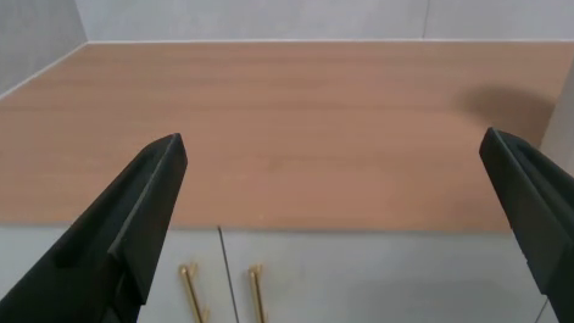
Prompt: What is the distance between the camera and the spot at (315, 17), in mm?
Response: 883

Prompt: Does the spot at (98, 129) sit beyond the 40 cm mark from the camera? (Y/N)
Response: Y

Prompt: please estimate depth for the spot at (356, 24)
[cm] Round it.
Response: 89

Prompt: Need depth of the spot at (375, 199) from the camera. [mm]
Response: 423

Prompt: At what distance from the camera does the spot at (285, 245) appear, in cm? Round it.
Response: 45

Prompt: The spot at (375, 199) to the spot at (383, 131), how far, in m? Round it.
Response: 0.15

